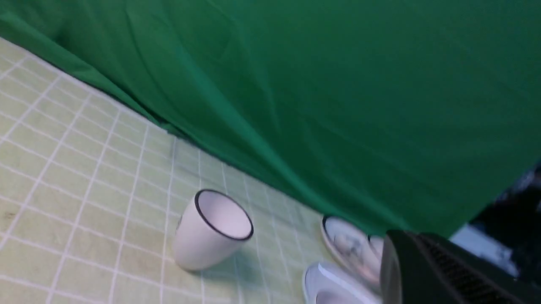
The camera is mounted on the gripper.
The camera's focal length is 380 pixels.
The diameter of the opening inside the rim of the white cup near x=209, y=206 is 6.9 centimeters.
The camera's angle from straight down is 71 degrees.
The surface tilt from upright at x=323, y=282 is 78 degrees.
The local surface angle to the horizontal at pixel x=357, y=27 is 89 degrees.
